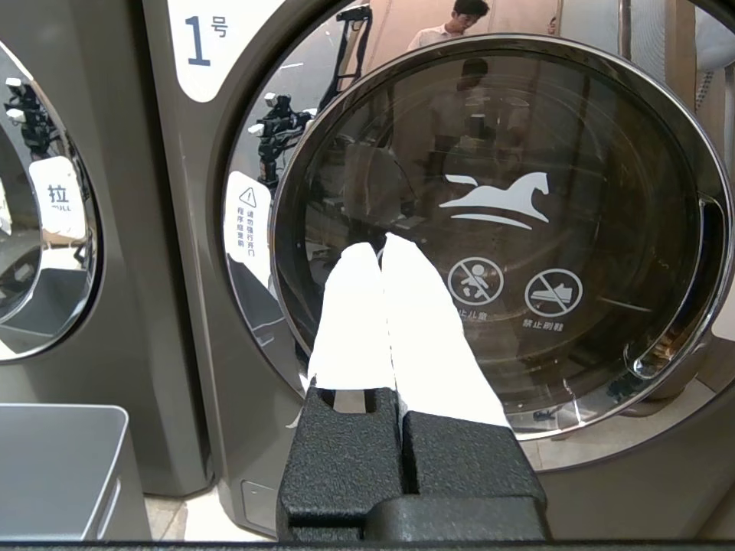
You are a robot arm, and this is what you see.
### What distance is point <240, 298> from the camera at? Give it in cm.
55.7 centimeters.

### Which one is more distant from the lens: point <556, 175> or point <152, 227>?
Point <152, 227>.

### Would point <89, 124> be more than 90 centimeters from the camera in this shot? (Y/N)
N.

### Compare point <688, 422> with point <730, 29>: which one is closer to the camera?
Point <730, 29>.

